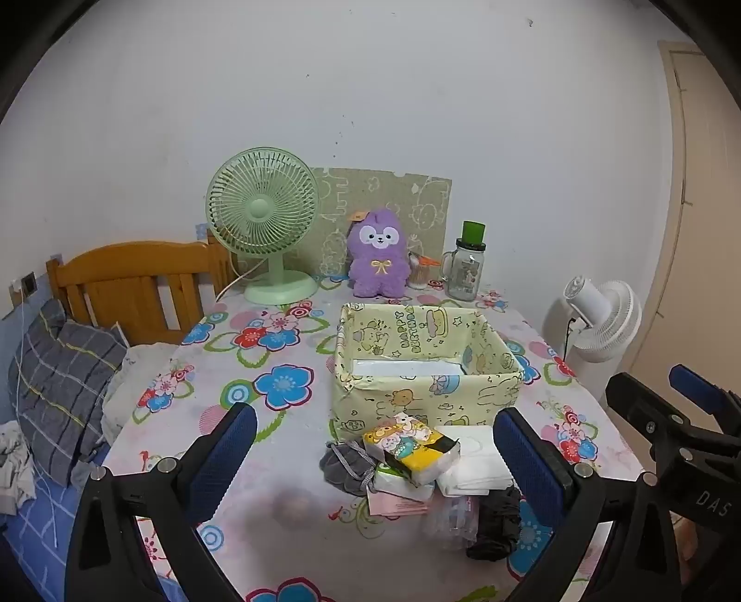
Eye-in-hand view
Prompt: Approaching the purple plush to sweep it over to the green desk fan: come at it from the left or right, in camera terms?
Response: right

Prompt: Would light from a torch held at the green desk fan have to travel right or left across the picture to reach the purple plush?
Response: right

